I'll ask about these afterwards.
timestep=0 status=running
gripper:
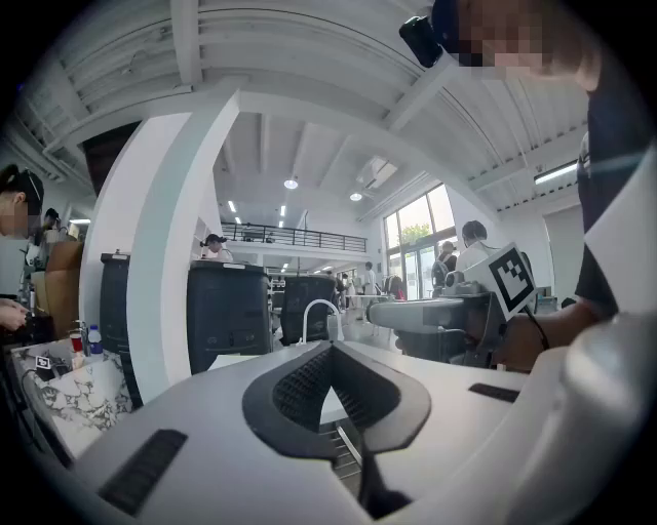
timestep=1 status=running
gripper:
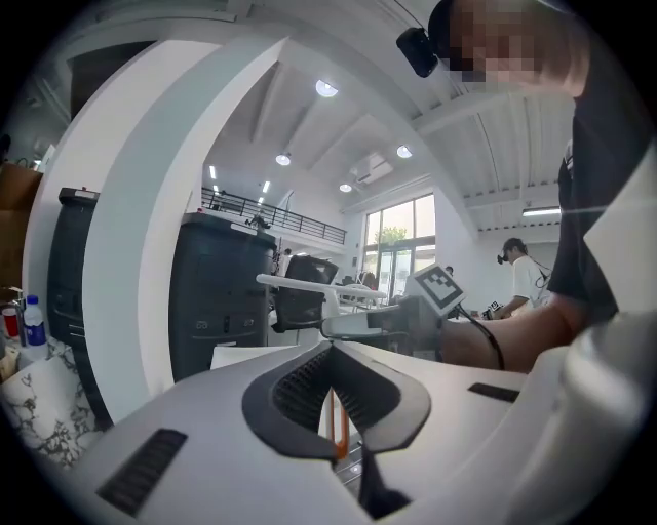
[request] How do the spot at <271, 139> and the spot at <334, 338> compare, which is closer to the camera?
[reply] spot at <334, 338>
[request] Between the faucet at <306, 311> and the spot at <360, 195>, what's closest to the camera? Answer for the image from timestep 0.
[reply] faucet at <306, 311>
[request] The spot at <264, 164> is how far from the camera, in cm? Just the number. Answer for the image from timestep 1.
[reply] 517
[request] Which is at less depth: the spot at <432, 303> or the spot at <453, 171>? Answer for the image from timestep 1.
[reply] spot at <432, 303>
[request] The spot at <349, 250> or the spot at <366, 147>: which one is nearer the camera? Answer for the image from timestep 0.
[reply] spot at <366, 147>
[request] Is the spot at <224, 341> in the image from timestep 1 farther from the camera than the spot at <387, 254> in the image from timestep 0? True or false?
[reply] False.
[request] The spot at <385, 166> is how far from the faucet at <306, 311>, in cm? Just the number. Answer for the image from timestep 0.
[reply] 553
